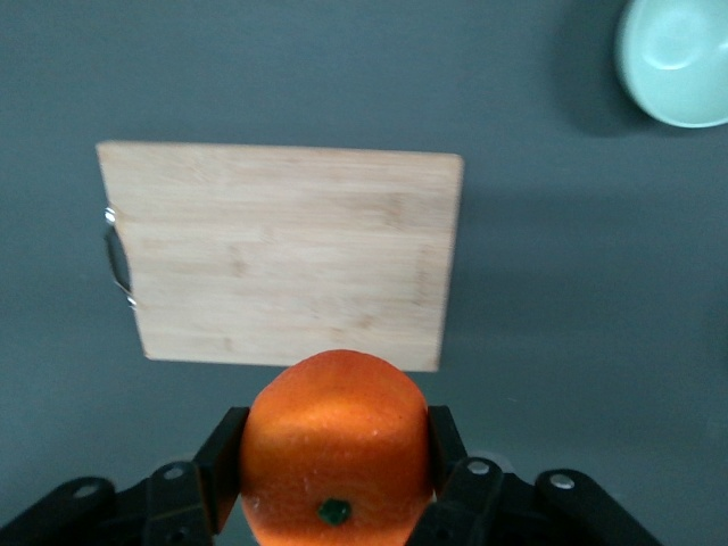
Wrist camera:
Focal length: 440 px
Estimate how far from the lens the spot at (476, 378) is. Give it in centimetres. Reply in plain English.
51.4 cm.

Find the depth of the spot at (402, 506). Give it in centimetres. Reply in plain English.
Somewhere near 12.9 cm.

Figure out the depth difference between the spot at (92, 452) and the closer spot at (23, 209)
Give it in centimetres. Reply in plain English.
Close to 14.7 cm.

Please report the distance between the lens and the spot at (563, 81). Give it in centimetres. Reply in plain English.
Roughly 37.6 cm from the viewpoint.

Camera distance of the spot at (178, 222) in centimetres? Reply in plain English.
I'd estimate 42.5 cm.

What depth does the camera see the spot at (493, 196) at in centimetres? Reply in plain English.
The spot at (493, 196) sits about 42.1 cm away.

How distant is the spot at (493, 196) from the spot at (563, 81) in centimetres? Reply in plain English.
About 11.2 cm, straight-line.

